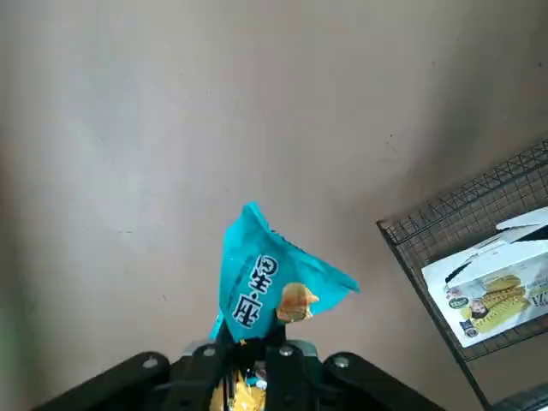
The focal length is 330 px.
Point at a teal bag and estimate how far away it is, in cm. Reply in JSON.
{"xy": [271, 278], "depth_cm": 12.6}
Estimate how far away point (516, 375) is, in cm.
42.6
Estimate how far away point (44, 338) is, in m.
0.510
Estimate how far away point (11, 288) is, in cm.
48.6
